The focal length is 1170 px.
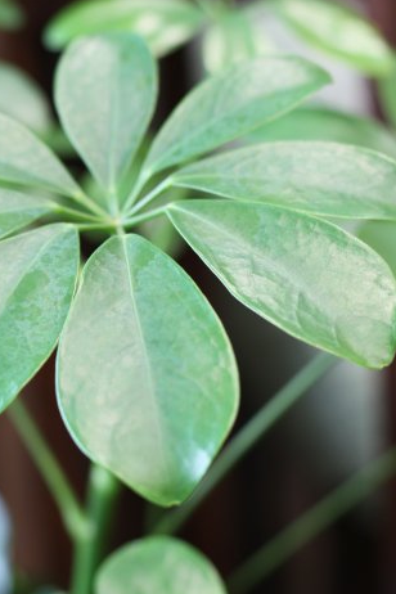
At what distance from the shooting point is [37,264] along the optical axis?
0.87ft

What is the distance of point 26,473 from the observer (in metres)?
1.27

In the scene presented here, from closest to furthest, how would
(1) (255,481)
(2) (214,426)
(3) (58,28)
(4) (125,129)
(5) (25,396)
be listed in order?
(2) (214,426), (4) (125,129), (3) (58,28), (5) (25,396), (1) (255,481)

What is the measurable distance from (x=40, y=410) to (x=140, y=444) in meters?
0.93

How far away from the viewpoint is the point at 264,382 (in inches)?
49.9

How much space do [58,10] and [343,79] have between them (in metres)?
0.29

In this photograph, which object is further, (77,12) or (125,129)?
(77,12)

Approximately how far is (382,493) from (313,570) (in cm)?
36

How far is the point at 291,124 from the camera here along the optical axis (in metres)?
0.42

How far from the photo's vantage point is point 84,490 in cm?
133

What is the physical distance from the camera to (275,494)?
4.91ft

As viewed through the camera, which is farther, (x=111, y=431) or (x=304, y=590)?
(x=304, y=590)

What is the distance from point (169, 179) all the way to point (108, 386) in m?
0.08

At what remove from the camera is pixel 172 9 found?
1.54 feet

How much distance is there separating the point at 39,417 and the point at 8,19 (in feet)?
2.25

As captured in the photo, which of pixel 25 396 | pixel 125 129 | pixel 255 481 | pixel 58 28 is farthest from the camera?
pixel 255 481

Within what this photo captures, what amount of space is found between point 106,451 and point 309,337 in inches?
2.0

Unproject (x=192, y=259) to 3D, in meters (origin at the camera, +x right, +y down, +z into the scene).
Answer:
(-0.01, -0.03, 1.01)

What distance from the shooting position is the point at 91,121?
0.32 metres

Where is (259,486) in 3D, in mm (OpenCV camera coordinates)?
(77, 240, 1501)

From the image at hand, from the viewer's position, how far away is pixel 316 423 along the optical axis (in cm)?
123

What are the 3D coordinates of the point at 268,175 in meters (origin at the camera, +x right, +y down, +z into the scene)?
(0.02, -0.03, 0.30)

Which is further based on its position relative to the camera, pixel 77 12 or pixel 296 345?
pixel 296 345
